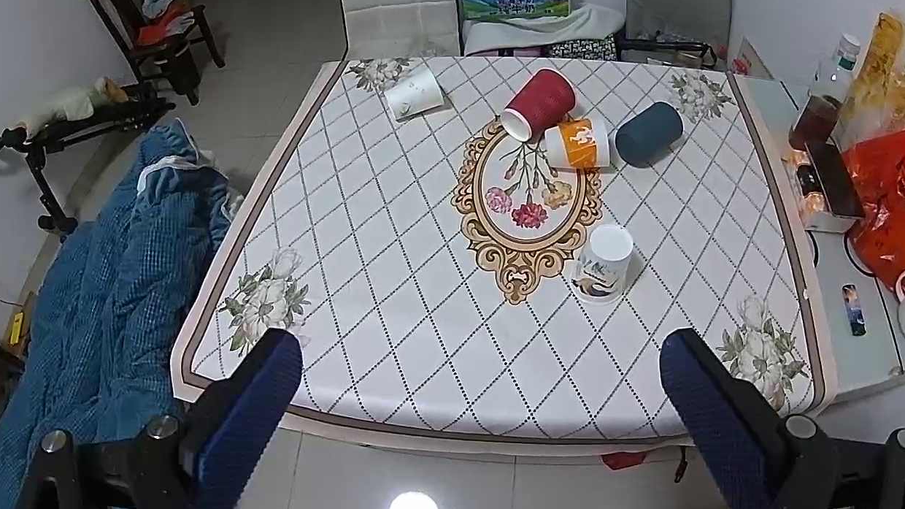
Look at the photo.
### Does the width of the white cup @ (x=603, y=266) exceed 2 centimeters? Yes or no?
yes

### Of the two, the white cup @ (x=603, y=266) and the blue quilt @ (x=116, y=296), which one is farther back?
The blue quilt, it's more distant.

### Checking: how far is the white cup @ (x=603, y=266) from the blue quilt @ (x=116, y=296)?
I get 112.1 centimeters.

